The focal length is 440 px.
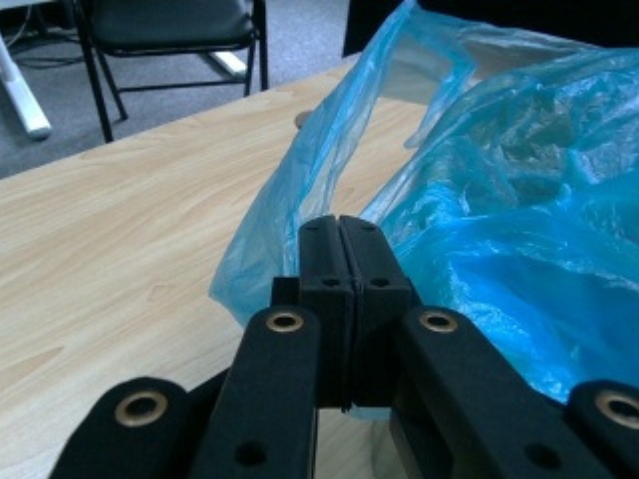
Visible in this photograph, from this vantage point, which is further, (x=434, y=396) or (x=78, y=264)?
(x=78, y=264)

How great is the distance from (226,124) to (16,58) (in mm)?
1698

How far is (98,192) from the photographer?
0.38 m

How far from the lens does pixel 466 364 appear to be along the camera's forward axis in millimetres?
64

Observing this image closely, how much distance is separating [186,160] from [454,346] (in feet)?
1.29

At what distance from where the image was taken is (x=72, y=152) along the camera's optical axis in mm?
1309

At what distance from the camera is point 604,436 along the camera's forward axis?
0.06 meters

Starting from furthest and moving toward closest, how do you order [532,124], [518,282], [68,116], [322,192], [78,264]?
1. [68,116]
2. [78,264]
3. [532,124]
4. [322,192]
5. [518,282]

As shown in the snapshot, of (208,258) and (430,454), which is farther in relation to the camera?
(208,258)

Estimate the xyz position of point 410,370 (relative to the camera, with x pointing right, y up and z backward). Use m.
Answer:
(0.015, -0.021, -0.071)

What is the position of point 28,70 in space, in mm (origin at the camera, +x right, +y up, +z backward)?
(-1115, 647, -1591)

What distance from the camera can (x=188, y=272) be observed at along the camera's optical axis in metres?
0.33

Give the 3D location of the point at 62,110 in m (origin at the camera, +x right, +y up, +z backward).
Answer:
(-0.890, 0.447, -1.448)

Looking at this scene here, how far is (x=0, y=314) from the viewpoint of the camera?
0.29 meters

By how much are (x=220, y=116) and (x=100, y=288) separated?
241 mm

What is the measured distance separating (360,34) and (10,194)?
1366 mm

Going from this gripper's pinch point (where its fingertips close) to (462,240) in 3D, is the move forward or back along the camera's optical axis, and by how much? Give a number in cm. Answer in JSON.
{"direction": "forward", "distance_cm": 2.2}

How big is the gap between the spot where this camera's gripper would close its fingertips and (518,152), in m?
0.11

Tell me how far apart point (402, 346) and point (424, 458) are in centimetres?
1.7

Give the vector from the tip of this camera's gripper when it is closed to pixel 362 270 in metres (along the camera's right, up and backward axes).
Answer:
(0.005, 0.001, 0.027)

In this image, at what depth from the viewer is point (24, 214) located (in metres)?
0.35

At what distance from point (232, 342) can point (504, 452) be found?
0.27 m

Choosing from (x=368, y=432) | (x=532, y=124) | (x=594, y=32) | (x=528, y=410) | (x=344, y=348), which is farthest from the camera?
(x=594, y=32)

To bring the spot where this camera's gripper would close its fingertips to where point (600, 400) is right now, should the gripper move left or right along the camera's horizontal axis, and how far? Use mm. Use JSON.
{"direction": "right", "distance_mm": 34}

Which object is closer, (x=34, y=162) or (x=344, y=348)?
(x=344, y=348)

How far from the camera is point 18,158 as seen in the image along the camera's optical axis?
127.0 cm

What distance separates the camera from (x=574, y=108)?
0.18 meters
